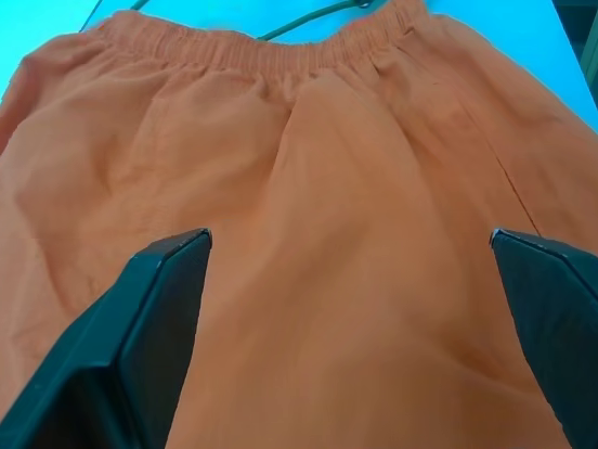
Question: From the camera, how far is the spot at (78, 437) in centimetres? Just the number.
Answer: 5.9

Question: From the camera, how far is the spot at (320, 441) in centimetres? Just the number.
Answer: 14.6

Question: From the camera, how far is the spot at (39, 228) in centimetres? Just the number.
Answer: 21.0

